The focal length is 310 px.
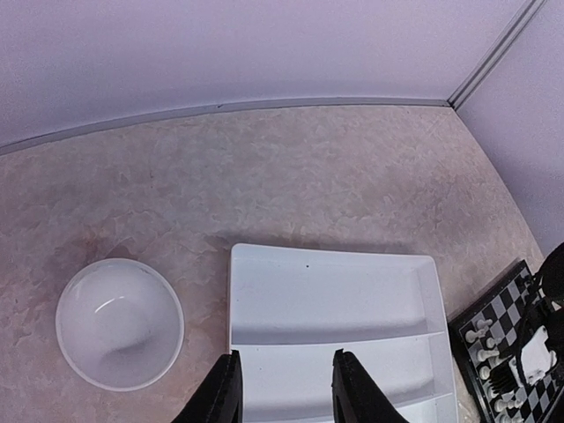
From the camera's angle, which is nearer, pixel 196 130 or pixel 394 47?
pixel 196 130

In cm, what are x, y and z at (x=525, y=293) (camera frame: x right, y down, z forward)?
(44.5, 14.9, 43.8)

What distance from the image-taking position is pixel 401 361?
33.3 centimetres

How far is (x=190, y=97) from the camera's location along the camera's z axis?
0.447 meters

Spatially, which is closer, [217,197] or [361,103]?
[217,197]

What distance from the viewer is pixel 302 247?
14.80 inches

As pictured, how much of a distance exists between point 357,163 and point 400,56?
0.855 ft

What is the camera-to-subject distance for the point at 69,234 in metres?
0.296

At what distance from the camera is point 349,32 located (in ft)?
1.441

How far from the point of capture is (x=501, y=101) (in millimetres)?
621

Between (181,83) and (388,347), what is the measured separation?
1.495 feet

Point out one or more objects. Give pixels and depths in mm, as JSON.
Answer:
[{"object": "white tray", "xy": [335, 307], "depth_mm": 347}, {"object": "white bowl", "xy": [119, 323], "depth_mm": 260}]

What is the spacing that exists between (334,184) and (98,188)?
31.7cm

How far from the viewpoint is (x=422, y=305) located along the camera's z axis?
381 mm

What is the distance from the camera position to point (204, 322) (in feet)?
0.984

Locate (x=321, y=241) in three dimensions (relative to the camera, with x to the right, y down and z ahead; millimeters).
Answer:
(48, 36, 388)

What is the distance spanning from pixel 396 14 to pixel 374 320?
0.475 m

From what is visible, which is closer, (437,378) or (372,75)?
(437,378)
